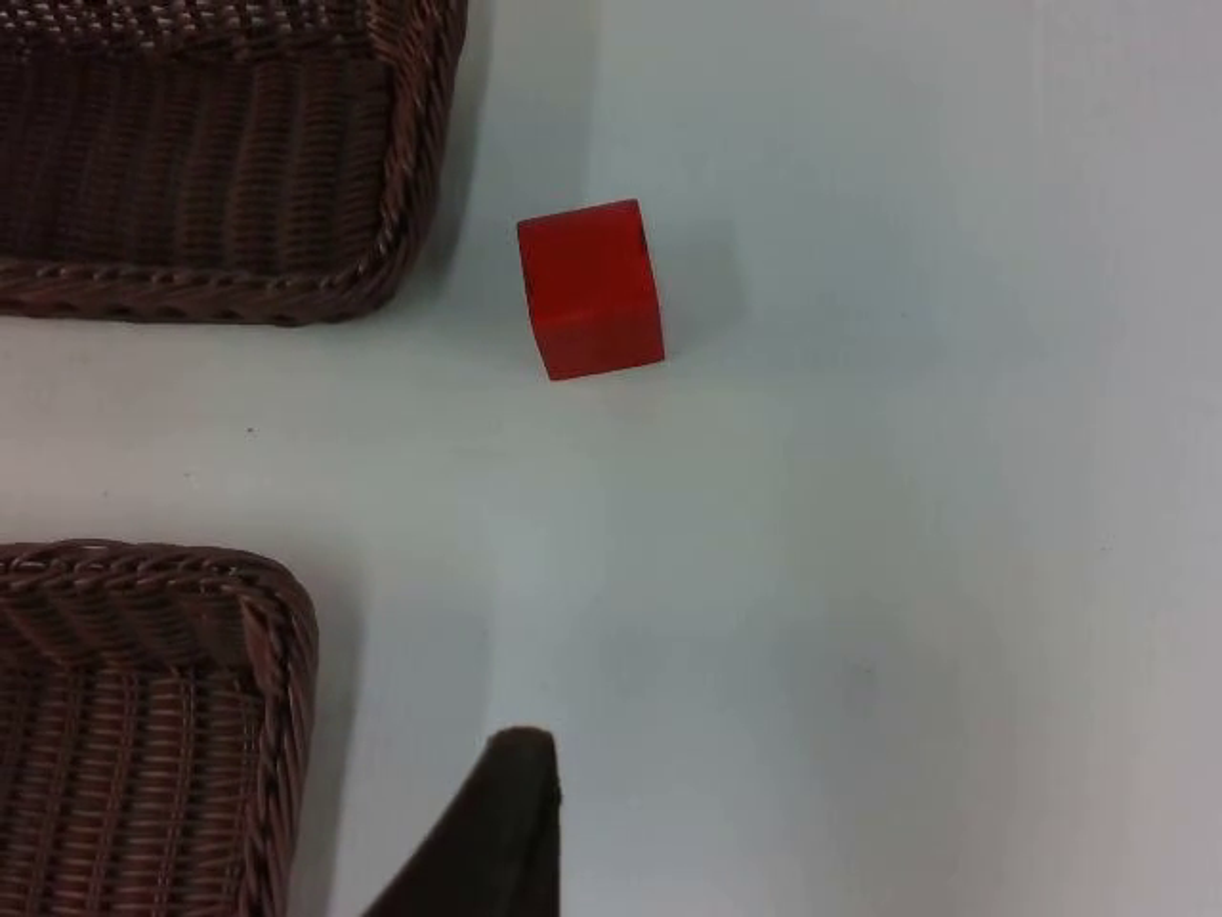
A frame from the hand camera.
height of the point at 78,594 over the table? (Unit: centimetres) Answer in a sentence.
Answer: It's 5.5 cm up.
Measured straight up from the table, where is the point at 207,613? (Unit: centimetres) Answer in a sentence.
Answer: It's 4.8 cm up.
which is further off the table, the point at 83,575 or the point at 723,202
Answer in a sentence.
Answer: It's the point at 83,575.
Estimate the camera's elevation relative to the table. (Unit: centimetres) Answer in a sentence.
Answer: The camera is at 43.0 cm.
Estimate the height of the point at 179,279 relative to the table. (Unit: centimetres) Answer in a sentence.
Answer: Its height is 6.8 cm.
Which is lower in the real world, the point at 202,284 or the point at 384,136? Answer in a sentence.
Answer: The point at 384,136 is lower.
